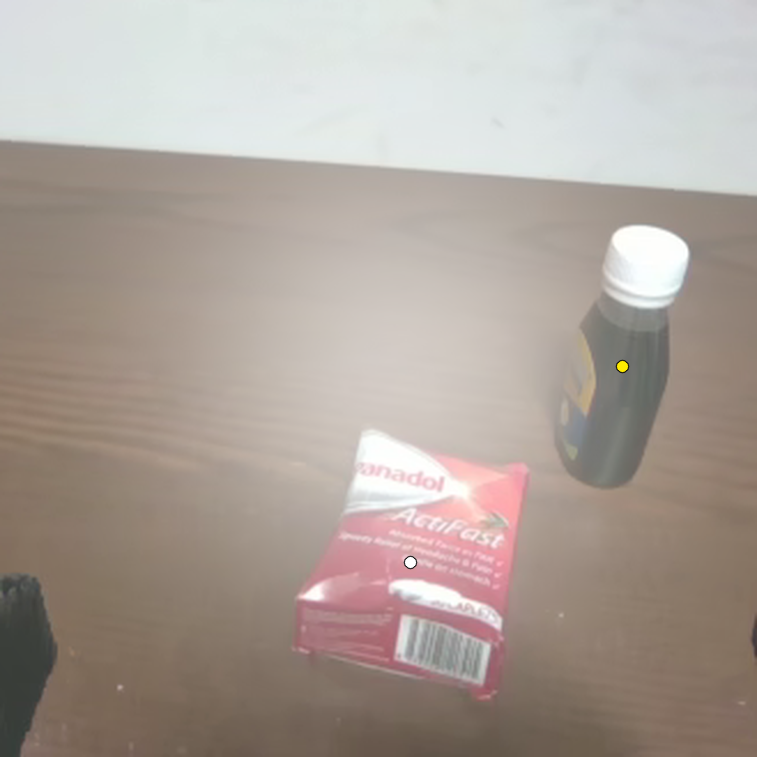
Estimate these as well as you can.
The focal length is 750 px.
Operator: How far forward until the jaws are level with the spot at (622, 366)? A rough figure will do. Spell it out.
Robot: nineteen centimetres
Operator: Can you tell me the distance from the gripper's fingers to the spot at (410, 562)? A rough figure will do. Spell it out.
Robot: sixteen centimetres
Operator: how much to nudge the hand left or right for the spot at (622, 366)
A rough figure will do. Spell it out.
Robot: nine centimetres to the right
